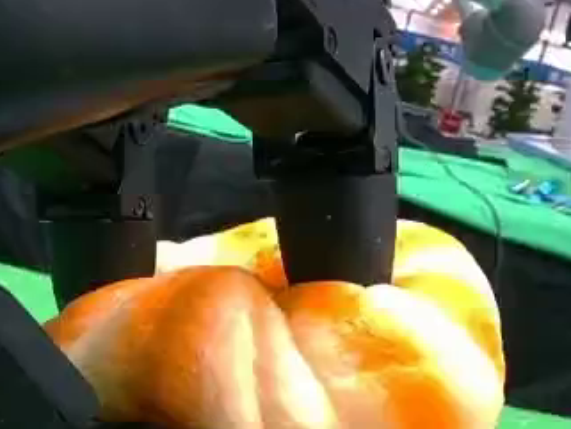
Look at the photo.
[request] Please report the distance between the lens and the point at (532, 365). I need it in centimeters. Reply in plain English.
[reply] 79.6 cm.
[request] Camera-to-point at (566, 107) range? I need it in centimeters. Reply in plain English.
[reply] It's 203.3 cm away.
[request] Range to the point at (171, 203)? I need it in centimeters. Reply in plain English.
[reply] 81.3 cm or so.
